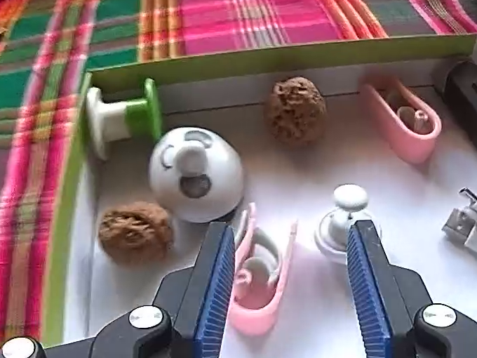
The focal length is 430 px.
Query: Does the brown wrinkled nut at x=294, y=107 measure more than 5 centimeters in width?
[A] No
[B] Yes
Result: A
Query: In the wrist camera image, does the brown wrinkled nut at x=294, y=107 need to be moved right or left to be at the pink plastic clip at x=412, y=144?
[A] left
[B] right
Result: B
